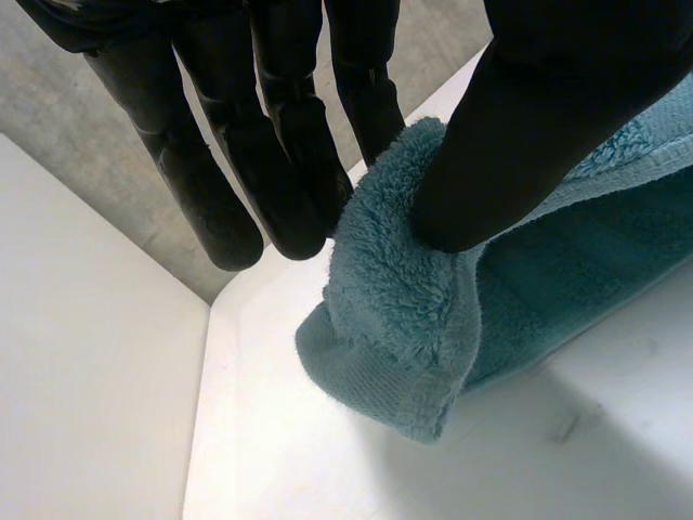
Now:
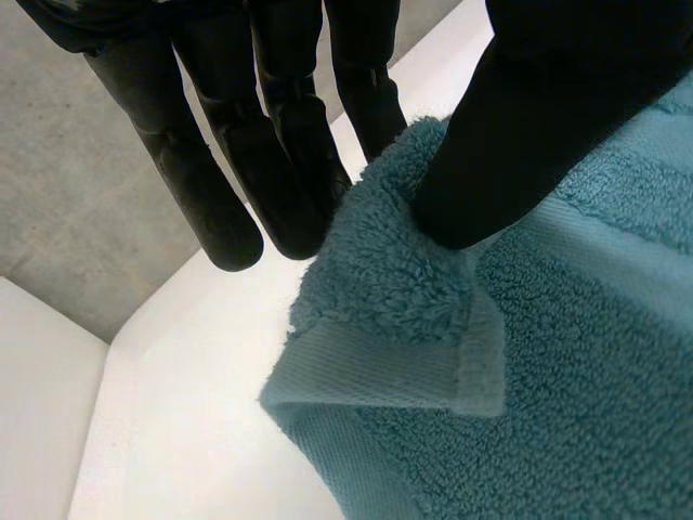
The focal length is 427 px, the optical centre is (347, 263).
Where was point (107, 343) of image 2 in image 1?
[209, 306]
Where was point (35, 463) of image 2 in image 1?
[172, 376]
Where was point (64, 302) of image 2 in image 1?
[178, 271]
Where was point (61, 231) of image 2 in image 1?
[180, 215]
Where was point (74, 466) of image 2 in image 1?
[195, 384]
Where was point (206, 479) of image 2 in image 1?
[296, 380]
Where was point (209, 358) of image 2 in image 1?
[295, 310]
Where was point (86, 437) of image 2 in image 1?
[200, 367]
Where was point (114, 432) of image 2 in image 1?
[223, 362]
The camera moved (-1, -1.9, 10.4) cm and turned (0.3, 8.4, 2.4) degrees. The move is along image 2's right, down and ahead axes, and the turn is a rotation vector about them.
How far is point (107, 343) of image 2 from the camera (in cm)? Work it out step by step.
Same point in image 1: (209, 306)
Lens distortion: small
Corrected for the turn = (209, 306) rotated by (-0.3, -8.4, -2.4) degrees = (138, 318)
Parallax in x = 138 - 107 = 31 px
Pixels from centre = 138 - 347 = -209 px
Depth = (focal length * move right - pixels from centre * move ahead) / parallax = (427 * (-1) - (-209) * 10.4) / 31 = (-427 - (-2173.6)) / 31 = 1746.6 / 31 = 56.3 cm
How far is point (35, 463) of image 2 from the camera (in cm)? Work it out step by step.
Same point in image 1: (172, 376)
Lens distortion: small
Corrected for the turn = (172, 376) rotated by (-0.3, -8.4, -2.4) degrees = (99, 396)
Parallax in y = 396 - 463 = -67 px
Pixels from centre = 396 - 263 = 133 px
Depth = (focal length * move down - pixels from centre * move ahead) / parallax = (427 * (-1.9) - 133 * 10.4) / (-67) = (-811.3 - 1383.2) / (-67) = -2194.5 / (-67) = 32.8 cm
